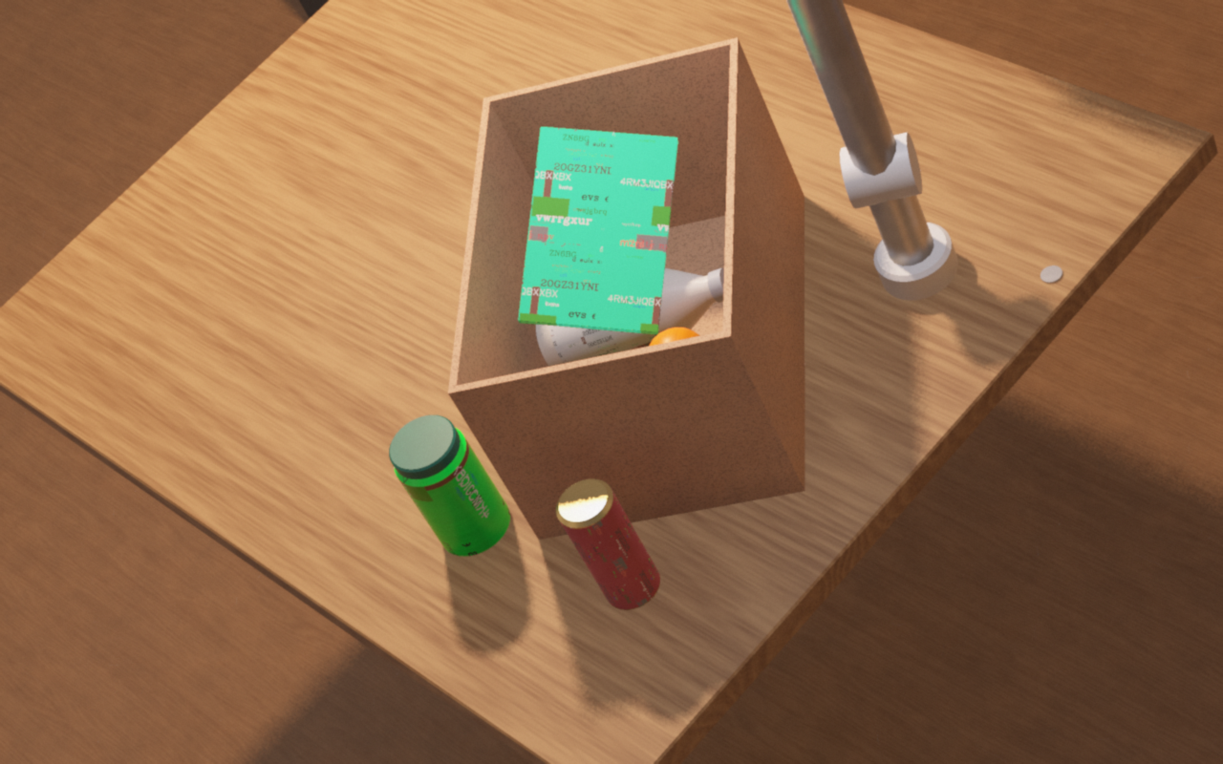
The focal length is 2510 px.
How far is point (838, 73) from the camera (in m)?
2.178
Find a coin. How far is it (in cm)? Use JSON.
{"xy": [1051, 274], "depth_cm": 233.7}
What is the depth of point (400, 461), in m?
2.283
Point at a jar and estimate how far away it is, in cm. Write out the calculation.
Pixel: (449, 485)
Edge pixels: (408, 423), (490, 547)
Apparent size = √((490 − 408)² + (547 − 423)²) = 149 px
Physical size ≈ 14.5 cm
Distance from the camera = focal length × physical size / apparent size = 2510 × 14.5 / 149 = 244.3 cm
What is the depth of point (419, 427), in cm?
230.3
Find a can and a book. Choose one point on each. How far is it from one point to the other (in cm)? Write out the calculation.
Can: pixel (608, 543), depth ≈ 218.3 cm
Book: pixel (598, 230), depth ≈ 231.8 cm
Difference in the image plane ≈ 28.1 cm
Depth difference = 231.8 − 218.3 = 13.5 cm
Distance = √(difference in the image plane² + depth difference²) = √(28.1² + 13.5²) = 31.2 cm
